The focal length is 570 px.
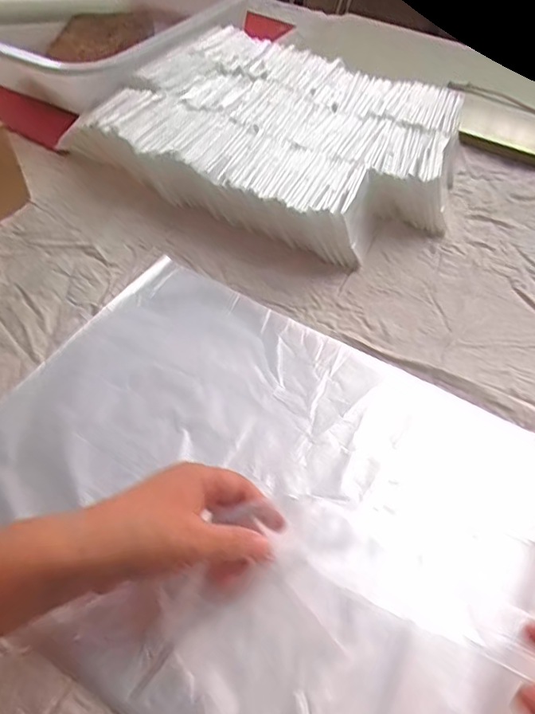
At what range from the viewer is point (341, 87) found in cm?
65.5

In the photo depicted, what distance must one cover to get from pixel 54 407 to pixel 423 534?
28.0cm

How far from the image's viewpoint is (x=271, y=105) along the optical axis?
0.618 meters

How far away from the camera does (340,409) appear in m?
0.442

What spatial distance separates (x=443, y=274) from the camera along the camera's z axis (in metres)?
0.543

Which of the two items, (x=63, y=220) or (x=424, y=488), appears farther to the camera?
(x=63, y=220)

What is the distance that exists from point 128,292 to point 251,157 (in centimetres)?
18.5

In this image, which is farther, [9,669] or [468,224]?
[468,224]

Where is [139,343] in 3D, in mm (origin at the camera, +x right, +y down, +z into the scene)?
(-105, -11, 471)

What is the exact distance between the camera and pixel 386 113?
616mm

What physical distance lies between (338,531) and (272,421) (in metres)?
0.096

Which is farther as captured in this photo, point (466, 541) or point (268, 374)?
point (268, 374)

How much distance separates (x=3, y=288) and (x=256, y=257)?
0.232 m

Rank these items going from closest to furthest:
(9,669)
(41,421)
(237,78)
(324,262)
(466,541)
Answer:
(9,669), (466,541), (41,421), (324,262), (237,78)

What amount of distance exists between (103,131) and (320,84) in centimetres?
25.2

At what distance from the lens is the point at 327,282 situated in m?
0.533

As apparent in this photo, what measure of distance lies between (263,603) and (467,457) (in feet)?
0.603

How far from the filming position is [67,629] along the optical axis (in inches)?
13.34

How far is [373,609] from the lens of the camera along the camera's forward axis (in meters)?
0.346

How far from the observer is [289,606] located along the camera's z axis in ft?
1.136

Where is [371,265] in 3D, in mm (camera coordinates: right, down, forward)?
(100, -87, 549)

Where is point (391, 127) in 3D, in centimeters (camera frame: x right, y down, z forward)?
(12.9, -24.0, 59.9)

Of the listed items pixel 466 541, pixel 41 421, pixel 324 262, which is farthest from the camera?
pixel 324 262
